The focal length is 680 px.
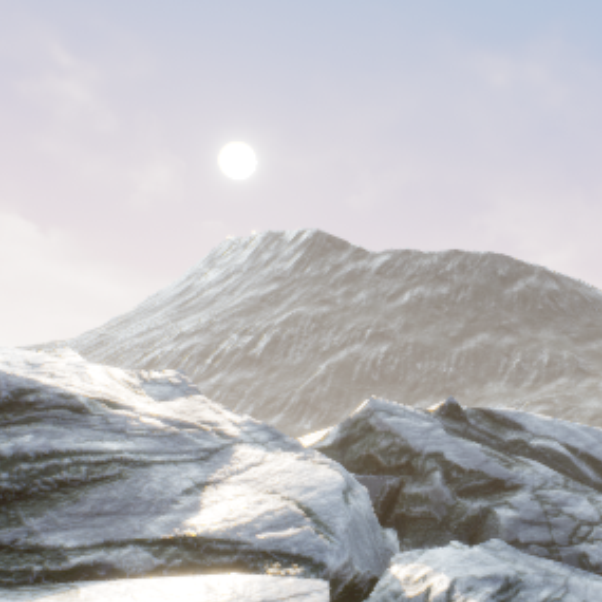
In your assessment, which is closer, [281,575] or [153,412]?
[281,575]

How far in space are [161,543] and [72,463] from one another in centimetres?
268

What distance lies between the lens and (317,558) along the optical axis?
406 inches

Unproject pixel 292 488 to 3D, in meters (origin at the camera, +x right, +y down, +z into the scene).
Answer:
(-0.08, 3.65, 12.97)

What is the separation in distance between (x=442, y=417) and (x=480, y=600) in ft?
35.4

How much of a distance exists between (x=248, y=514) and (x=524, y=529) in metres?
7.96

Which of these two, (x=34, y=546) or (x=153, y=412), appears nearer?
(x=34, y=546)

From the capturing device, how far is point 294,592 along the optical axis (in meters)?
8.70

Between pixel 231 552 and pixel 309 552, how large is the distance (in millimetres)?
1165

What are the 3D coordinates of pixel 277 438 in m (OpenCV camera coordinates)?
(-0.42, 3.26, 15.87)

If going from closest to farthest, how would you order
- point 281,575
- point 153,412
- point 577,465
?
point 281,575, point 153,412, point 577,465

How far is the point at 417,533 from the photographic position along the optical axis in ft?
58.6

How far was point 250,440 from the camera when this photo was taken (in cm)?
1546

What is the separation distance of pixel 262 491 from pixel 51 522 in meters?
3.50

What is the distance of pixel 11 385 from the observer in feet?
44.1

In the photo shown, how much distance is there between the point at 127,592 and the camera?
338 inches

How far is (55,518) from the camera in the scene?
36.2 feet

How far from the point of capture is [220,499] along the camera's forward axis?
12.2 meters

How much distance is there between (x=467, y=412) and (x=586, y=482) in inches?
179

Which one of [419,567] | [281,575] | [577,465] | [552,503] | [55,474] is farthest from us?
[577,465]

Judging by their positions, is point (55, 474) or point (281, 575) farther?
point (55, 474)

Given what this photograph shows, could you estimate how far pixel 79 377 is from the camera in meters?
15.8

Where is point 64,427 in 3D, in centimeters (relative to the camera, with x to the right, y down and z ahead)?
(-406, 236, 1314)
